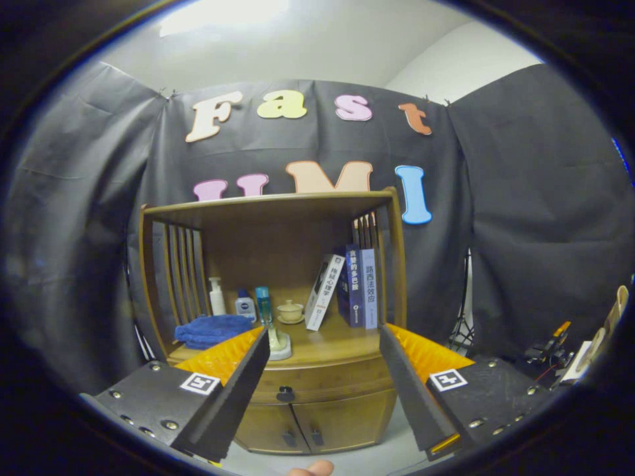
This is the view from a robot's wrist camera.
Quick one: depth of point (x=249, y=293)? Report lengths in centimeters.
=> 71.0cm
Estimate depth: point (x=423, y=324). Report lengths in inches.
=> 35.9in
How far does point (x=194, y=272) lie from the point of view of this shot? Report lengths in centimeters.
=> 59.5cm
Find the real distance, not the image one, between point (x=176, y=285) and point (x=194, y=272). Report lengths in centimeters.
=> 11.4cm
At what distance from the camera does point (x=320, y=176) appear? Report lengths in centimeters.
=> 84.5cm
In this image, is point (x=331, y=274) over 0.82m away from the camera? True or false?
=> False
